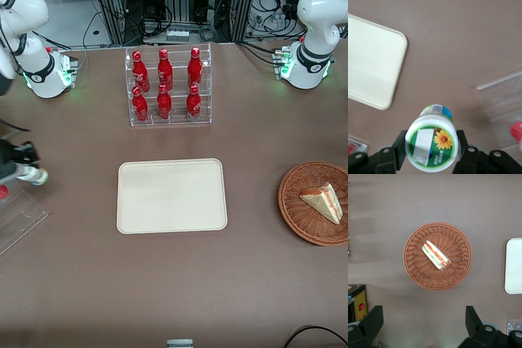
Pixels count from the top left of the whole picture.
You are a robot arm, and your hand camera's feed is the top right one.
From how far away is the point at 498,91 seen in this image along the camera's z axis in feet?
1.426

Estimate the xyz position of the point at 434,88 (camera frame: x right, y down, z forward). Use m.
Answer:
(-0.002, 0.004, 0.464)

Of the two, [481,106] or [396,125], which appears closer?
[481,106]

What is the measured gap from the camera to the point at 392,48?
0.461m

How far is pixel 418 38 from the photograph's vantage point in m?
0.445

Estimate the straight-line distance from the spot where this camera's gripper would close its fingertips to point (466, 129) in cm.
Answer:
34.5

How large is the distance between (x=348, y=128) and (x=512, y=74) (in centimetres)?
60.6

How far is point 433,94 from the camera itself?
46.7 cm

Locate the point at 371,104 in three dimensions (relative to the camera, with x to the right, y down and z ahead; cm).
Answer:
(-22.4, 6.2, 50.3)

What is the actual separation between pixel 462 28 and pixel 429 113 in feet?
1.158

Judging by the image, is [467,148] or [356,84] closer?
[467,148]

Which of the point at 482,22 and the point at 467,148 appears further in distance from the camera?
the point at 482,22

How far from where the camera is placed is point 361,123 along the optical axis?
1.718ft

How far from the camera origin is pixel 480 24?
0.412 meters

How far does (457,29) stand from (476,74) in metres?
0.149

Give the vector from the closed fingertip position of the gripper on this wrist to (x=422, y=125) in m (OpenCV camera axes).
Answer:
(-0.010, -0.017, -0.024)

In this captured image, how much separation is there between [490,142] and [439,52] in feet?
1.131

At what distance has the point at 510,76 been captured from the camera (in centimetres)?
42.2

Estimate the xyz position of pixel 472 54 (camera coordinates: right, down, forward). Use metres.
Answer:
(0.116, -0.102, 0.429)

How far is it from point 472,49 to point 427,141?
36.1 cm

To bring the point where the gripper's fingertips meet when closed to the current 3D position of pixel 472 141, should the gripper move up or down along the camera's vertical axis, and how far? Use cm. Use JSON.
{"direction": "down", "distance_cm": 13.4}

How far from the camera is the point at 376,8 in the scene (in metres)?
0.450

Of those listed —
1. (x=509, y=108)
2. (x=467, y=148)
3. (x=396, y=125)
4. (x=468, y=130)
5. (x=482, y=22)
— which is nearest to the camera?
(x=467, y=148)

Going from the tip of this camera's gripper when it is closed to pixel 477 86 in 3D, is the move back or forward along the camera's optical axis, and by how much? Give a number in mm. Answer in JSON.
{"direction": "forward", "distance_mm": 287}

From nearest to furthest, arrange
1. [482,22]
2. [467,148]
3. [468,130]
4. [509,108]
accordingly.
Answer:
[467,148] → [482,22] → [509,108] → [468,130]

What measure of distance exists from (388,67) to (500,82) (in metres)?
0.367

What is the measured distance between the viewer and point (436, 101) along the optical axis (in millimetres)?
469
